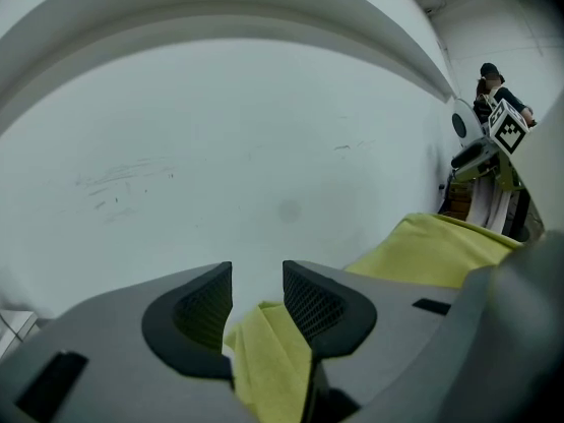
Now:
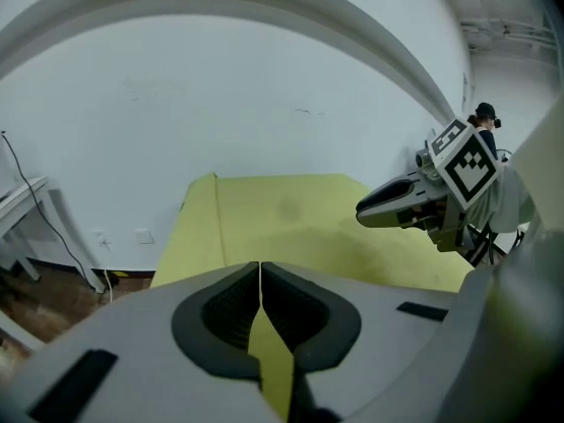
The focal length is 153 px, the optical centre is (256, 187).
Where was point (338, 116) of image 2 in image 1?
[377, 138]
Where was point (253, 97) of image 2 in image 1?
[281, 150]
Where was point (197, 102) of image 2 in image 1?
[198, 185]
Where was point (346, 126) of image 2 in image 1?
[385, 147]
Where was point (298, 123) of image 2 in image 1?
[343, 166]
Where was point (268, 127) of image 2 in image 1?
[312, 187]
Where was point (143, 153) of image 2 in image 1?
[140, 279]
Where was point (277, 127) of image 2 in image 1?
[322, 182]
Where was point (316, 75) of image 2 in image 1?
[344, 96]
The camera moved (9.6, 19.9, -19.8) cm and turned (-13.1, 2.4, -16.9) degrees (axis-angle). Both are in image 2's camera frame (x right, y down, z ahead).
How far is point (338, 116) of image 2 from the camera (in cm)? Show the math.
Match in image 1: (377, 138)
Lens distortion: too large to triangulate
Estimated depth ≈ 67.7 cm
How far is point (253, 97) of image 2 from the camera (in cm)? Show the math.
Match in image 1: (281, 150)
Lens distortion: too large to triangulate
Estimated depth ≈ 54.4 cm
